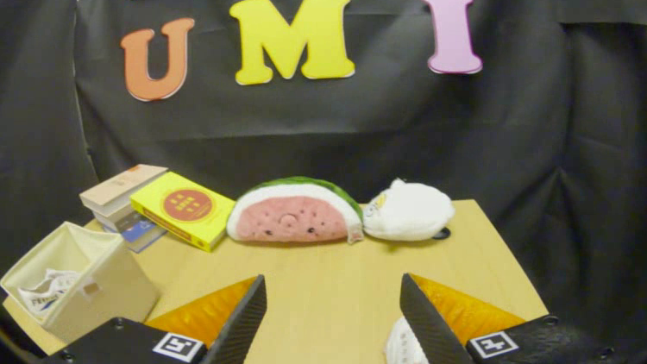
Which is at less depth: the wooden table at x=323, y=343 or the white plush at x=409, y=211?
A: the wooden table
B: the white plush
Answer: A
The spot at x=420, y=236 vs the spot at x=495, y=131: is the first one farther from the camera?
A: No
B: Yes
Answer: A
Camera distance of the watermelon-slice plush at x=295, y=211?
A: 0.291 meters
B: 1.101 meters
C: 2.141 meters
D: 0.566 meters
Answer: D
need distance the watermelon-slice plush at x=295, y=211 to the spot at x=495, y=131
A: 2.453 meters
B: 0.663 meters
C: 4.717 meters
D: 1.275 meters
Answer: B
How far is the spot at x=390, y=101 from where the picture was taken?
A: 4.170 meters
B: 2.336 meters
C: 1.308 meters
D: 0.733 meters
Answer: D
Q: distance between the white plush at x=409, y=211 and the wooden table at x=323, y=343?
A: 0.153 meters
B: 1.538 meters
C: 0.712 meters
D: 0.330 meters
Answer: D
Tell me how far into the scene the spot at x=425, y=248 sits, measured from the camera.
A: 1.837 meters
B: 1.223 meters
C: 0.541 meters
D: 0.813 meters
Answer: C
